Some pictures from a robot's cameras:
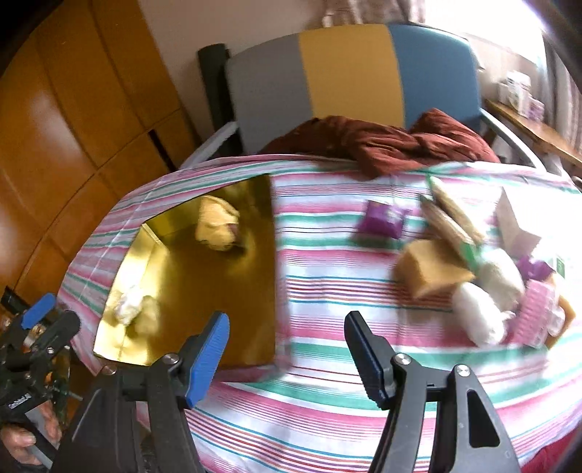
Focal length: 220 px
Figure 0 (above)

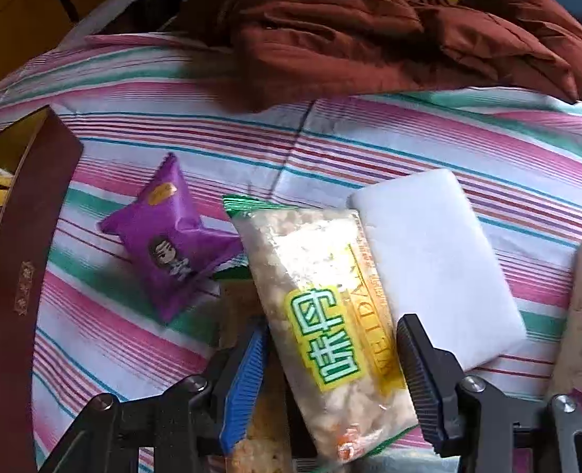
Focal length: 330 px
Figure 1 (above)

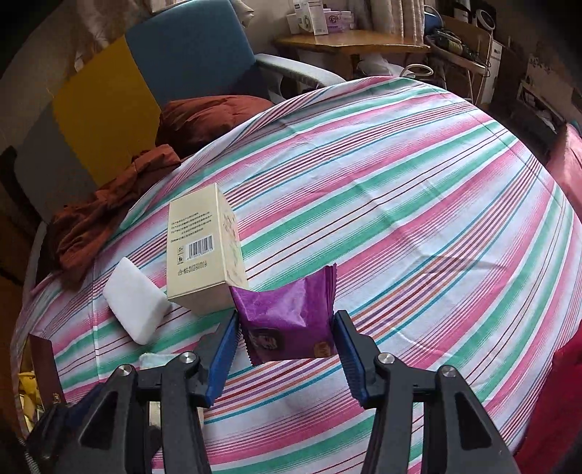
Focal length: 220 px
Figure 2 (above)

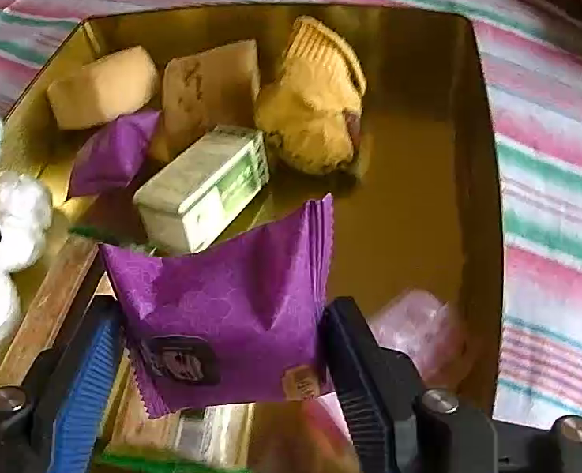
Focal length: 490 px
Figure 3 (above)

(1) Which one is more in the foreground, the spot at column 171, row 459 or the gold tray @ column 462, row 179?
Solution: The spot at column 171, row 459.
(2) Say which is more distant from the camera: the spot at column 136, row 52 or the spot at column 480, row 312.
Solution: The spot at column 136, row 52.
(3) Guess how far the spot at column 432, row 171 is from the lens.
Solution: 26.8 cm.
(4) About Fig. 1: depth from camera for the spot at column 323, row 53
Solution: 18.4 cm.
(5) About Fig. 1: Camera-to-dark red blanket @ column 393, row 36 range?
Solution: 18.5 cm.
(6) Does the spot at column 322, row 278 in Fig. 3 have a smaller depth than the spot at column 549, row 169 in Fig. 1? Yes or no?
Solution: Yes.
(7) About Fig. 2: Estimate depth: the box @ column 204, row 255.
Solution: 15.0 cm.
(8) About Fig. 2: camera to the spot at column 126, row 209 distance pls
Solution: 25.0 cm.
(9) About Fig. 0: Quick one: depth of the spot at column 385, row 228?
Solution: 24.4 cm.
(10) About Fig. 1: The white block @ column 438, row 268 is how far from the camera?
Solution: 13.0 cm.
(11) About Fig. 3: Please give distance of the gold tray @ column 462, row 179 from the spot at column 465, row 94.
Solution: 5.2 cm.
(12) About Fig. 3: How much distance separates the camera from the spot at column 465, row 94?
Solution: 26.8 cm.
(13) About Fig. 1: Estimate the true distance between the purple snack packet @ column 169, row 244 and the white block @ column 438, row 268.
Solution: 12.0 cm.
